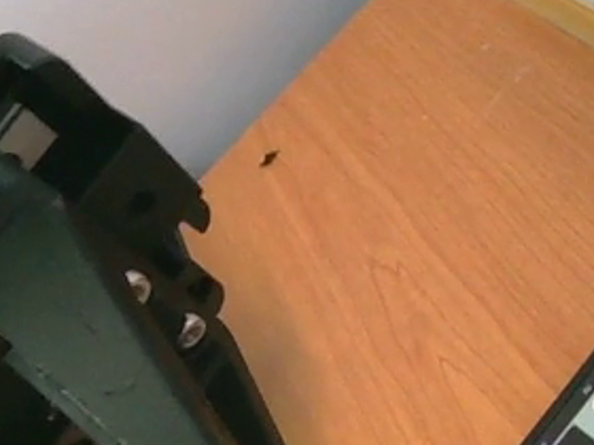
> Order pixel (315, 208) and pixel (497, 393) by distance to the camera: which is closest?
Looking at pixel (315, 208) and pixel (497, 393), what sits nearer the lens is pixel (497, 393).
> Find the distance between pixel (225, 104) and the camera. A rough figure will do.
Seen from the camera, pixel (225, 104) lies at a depth of 0.69 metres.
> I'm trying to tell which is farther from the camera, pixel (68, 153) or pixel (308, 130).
Depth comparison of pixel (68, 153) and pixel (308, 130): the farther is pixel (308, 130).
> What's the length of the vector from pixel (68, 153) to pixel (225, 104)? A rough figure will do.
Taking depth into account, pixel (68, 153) and pixel (225, 104) are 0.55 metres apart.
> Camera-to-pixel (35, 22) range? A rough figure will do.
Relative to the camera, pixel (35, 22) sits at a depth of 0.59 metres.
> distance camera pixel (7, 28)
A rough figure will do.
Looking through the camera, pixel (7, 28) is about 0.59 metres away.
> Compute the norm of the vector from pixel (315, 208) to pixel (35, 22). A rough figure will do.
The direct distance between pixel (315, 208) and pixel (35, 22) works out to 0.25 metres.
